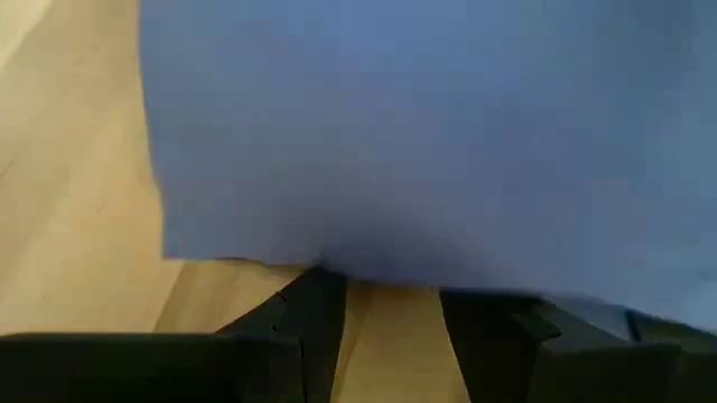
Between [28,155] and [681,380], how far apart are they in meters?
0.17

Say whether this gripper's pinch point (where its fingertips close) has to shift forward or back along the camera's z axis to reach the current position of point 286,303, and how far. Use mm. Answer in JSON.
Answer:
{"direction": "back", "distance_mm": 41}

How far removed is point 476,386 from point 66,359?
0.07m

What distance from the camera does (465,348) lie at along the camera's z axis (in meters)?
0.09

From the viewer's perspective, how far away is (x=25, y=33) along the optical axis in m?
0.13

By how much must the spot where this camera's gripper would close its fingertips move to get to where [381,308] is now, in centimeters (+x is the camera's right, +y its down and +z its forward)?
(-0.4, 1.3, 0.4)

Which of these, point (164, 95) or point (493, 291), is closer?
point (493, 291)

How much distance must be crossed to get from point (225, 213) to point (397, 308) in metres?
0.06

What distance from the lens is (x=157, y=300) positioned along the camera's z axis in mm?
109

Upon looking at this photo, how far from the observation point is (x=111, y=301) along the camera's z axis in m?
0.11

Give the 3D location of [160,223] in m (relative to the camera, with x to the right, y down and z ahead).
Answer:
(-0.064, 0.006, 0.115)

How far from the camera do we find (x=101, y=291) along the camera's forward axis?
10.8 cm

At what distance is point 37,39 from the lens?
5.12 inches

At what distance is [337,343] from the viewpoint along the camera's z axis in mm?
87

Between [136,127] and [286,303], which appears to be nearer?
[286,303]

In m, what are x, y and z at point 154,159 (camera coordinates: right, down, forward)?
(-0.069, -0.015, 0.121)

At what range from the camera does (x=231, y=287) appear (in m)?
0.11

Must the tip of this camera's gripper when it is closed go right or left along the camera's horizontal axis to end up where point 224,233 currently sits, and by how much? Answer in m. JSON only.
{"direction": "left", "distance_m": 0.055}

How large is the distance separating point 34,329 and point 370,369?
0.10m

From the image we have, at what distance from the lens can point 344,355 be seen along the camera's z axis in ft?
0.35

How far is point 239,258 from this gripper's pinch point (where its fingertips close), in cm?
4.9

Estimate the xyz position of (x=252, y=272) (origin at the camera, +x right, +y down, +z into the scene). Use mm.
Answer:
(-34, 21, 113)

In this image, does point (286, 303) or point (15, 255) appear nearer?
point (286, 303)

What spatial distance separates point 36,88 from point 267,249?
99 mm

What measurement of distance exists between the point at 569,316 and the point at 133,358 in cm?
6.8
